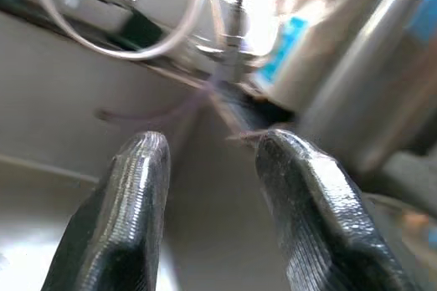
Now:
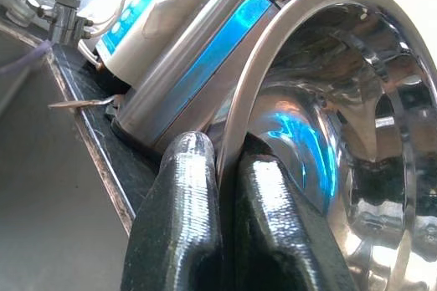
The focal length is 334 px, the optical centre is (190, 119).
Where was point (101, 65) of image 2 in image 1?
[259, 96]
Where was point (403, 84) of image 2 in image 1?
out of view
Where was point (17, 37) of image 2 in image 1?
[183, 81]
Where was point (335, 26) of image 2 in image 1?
out of view
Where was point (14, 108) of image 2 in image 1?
[188, 145]
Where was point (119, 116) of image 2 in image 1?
hidden
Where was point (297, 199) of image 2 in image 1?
on the gripper
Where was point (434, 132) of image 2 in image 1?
out of view
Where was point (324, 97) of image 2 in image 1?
out of view
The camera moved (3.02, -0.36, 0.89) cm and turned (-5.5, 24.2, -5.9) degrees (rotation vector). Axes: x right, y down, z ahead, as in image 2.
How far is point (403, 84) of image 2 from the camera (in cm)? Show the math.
In image 1: out of view, so can't triangulate
Estimated depth ≈ 16.0 cm
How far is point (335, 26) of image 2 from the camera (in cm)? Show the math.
In image 1: out of view, so can't triangulate
Estimated depth ≈ 13.3 cm
